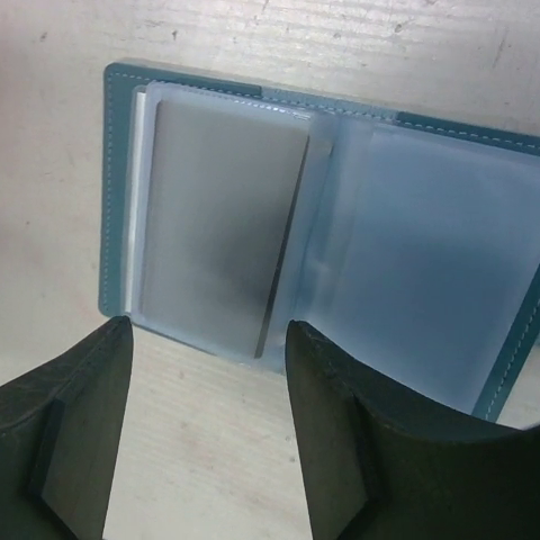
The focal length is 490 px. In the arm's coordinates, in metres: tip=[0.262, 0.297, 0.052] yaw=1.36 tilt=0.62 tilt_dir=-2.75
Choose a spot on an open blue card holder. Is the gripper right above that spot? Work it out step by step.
Open blue card holder: pixel (441, 236)
Going straight down, the gripper lands at: (242, 287)
Error right in the picture ≈ 0.063 m
Error up in the picture ≈ 0.027 m
Picture right, in the arm's axes = (cos(yaw), sin(yaw)) = (cos(1.36), sin(1.36)) = (0.209, 0.978)
Picture up, in the arm's axes = (-sin(yaw), cos(yaw)) = (-0.978, 0.209)
Move = error right × picture right + error up × picture up = 0.063 × (0.209, 0.978) + 0.027 × (-0.978, 0.209) = (-0.013, 0.067) m
Target = tip + move = (0.262, 0.297) + (-0.013, 0.067) = (0.249, 0.364) m
Distance to move = √((-0.013)² + 0.067²) = 0.068 m
Lined up (within 0.02 m)? 0.068 ≥ 0.02, so no
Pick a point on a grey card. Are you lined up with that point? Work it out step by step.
Grey card: pixel (222, 225)
Going straight down, the gripper lands at: (242, 287)
Error right in the picture ≈ -0.009 m
Error up in the picture ≈ 0.022 m
Picture right, in the arm's axes = (cos(yaw), sin(yaw)) = (cos(1.36), sin(1.36)) = (0.209, 0.978)
Picture up, in the arm's axes = (-sin(yaw), cos(yaw)) = (-0.978, 0.209)
Move = error right × picture right + error up × picture up = -0.009 × (0.209, 0.978) + 0.022 × (-0.978, 0.209) = (-0.023, -0.004) m
Target = tip + move = (0.262, 0.297) + (-0.023, -0.004) = (0.239, 0.293) m
Distance to move = √((-0.023)² + (-0.004)²) = 0.023 m
Lined up (within 0.02 m)? 0.023 ≥ 0.02, so no
